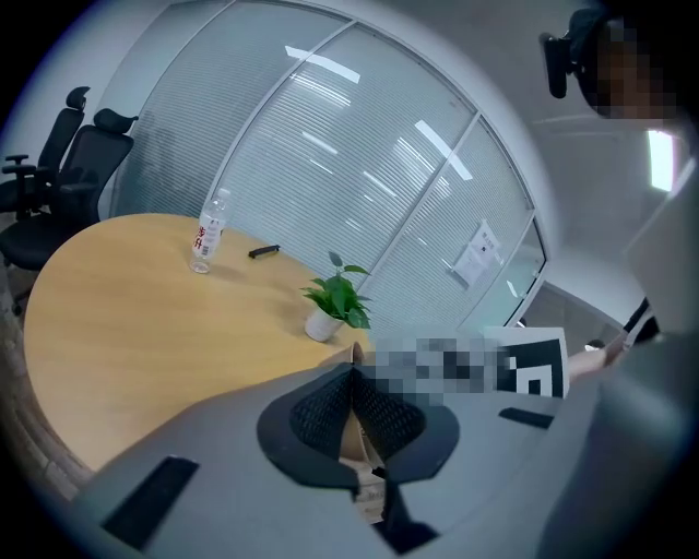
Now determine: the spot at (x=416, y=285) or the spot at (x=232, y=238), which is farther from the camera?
spot at (x=416, y=285)
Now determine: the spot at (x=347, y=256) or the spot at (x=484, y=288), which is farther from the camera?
spot at (x=484, y=288)
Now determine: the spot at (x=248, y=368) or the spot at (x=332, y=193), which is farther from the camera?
spot at (x=332, y=193)
